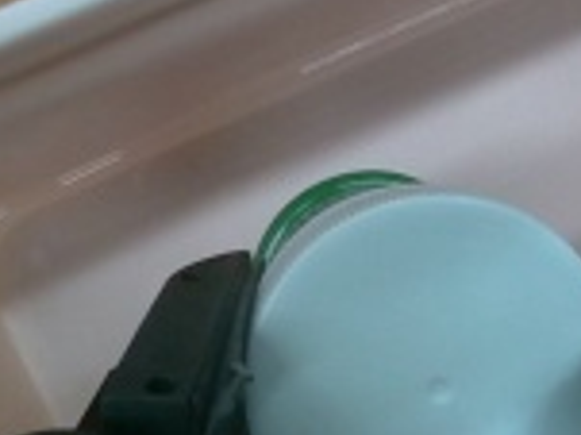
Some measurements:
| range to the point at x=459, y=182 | 8.0 inches |
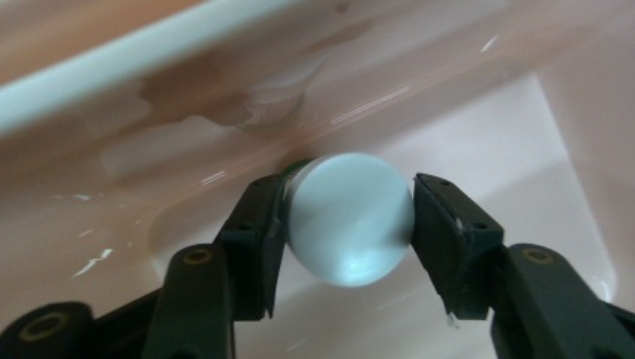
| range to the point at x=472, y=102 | 6.2 inches |
